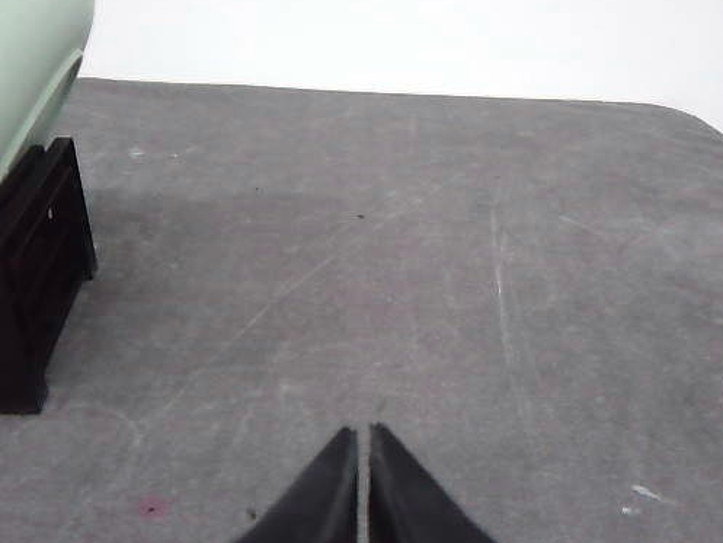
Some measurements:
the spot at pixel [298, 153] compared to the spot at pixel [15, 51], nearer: The spot at pixel [15, 51]
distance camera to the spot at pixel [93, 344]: 0.320 metres
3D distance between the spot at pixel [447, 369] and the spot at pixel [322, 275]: 0.103 metres
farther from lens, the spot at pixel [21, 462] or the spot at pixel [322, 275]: The spot at pixel [322, 275]
